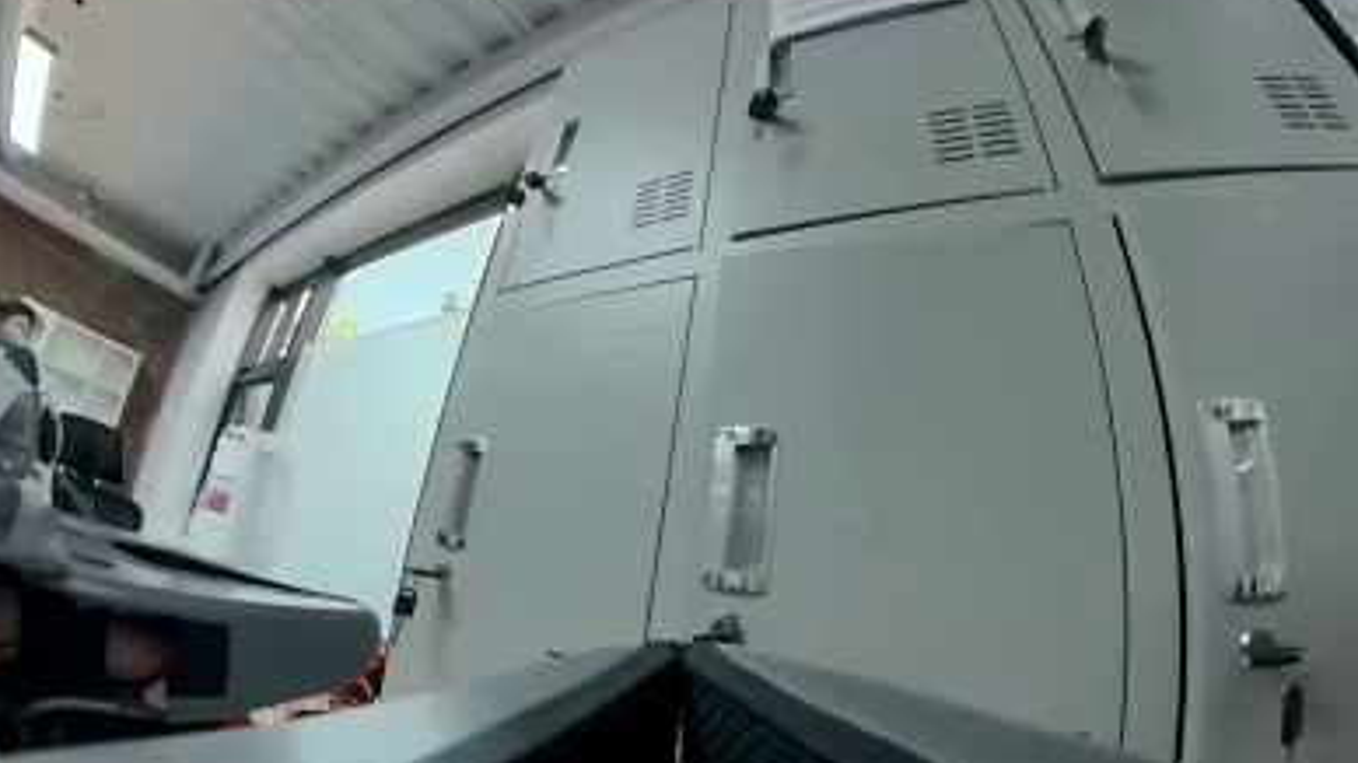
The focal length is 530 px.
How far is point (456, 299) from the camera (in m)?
2.002
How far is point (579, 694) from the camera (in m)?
0.084
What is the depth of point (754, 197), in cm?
44.0
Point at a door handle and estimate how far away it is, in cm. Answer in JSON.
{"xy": [740, 512], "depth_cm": 32.9}
